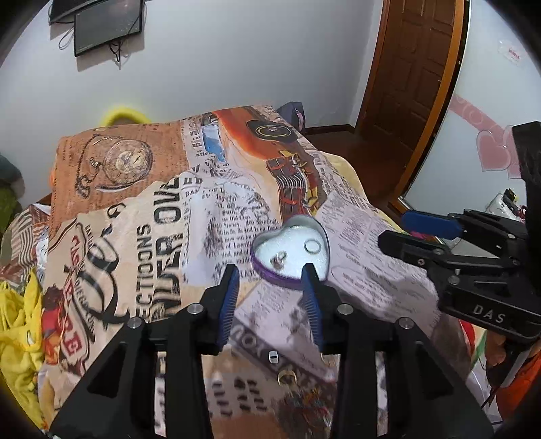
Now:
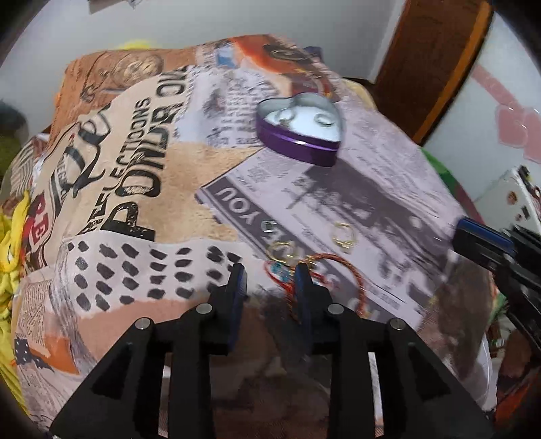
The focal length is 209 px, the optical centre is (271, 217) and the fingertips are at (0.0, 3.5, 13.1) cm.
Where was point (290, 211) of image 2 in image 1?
[290, 343]
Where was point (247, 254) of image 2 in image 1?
[262, 380]
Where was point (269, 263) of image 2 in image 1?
[278, 385]
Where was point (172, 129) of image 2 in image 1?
[181, 275]
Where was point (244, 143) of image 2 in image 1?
[244, 276]
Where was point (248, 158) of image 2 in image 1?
[249, 294]
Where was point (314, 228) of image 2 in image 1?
[310, 356]
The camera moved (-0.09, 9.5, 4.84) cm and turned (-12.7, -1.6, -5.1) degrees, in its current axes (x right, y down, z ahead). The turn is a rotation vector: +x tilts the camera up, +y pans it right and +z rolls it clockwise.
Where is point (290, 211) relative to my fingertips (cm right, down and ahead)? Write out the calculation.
Same point in image 1: (290, 343)
Lens distortion: too large to triangulate
Depth by eye ~ 17.0 cm
Right of the camera = (x - centre x) * depth / focal length = (290 - 271) * 17.0 / 209 = 1.5 cm
Down from the camera = (y - centre y) * depth / focal length = (211 - 217) * 17.0 / 209 = -0.5 cm
Offset = (right, down, depth) - fingertips = (1.5, -0.5, 17.0) - (0.0, 3.5, 13.1) = (1.5, -4.0, 3.9) cm
If I closed now, would that point be between the fingertips? no
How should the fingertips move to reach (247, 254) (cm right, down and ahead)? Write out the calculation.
Same point in image 1: (262, 380)
Lens distortion: too large to triangulate
Depth by eye ~ 14.4 cm
Right of the camera = (x - centre x) * depth / focal length = (247 - 271) * 14.4 / 209 = -1.7 cm
Down from the camera = (y - centre y) * depth / focal length = (254 - 217) * 14.4 / 209 = 2.5 cm
Offset = (right, down, depth) - fingertips = (-1.7, 2.5, 14.4) - (0.0, 3.5, 13.1) = (-1.7, -1.0, 1.3) cm
If I closed now, would that point be between the fingertips? no
